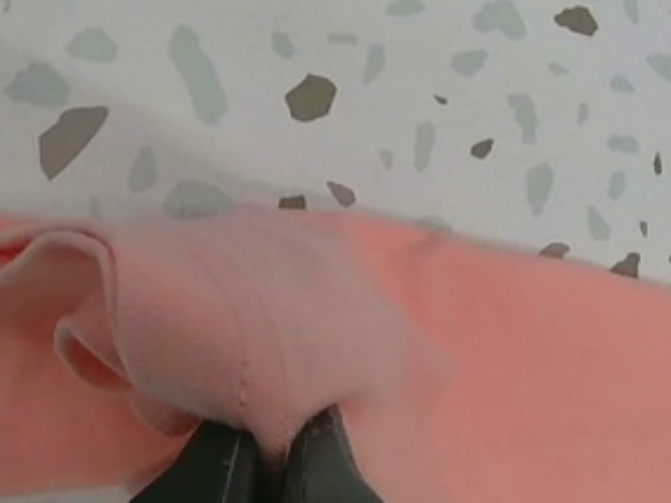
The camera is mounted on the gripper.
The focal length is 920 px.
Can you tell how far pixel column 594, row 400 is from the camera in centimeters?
The depth is 33.2 cm.
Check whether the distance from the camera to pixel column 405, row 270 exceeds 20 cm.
yes
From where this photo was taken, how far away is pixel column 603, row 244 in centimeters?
Depth: 35.0 cm.
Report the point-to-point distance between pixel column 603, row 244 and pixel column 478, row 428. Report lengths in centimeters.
Straight line: 9.1 cm.
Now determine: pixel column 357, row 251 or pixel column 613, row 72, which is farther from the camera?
Farther: pixel column 613, row 72
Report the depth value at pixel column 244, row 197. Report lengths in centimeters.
Roughly 29.4 cm.
